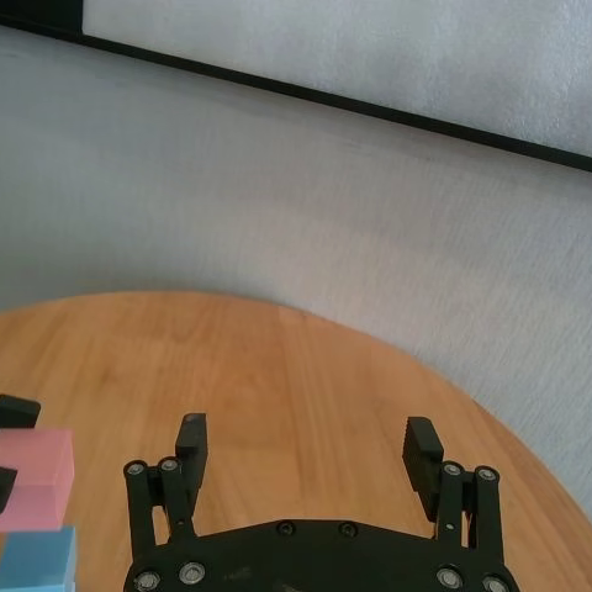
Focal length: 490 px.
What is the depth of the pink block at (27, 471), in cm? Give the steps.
True size ~ 4.1 cm
Endpoints: (27, 429), (27, 530)
Size in the image = 530 - 429 = 101 px
Depth = focal length * true size / size in the image = 490 * 4.1 / 101 = 19.9 cm
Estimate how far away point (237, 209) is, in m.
0.593
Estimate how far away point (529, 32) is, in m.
0.391
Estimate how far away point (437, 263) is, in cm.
51.5
